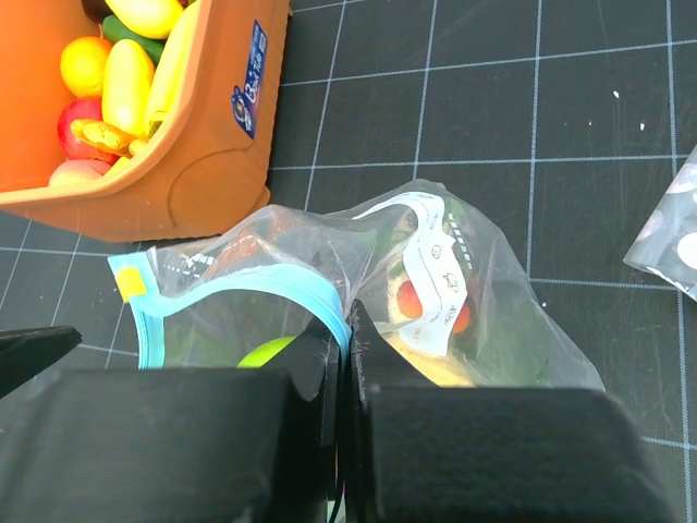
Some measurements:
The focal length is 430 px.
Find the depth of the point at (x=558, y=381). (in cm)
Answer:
31.3 centimeters.
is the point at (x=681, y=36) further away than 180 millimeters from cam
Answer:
Yes.
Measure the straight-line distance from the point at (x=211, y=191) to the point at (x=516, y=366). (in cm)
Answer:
28.4 centimeters.
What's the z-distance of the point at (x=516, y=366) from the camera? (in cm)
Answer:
31.4 centimeters.
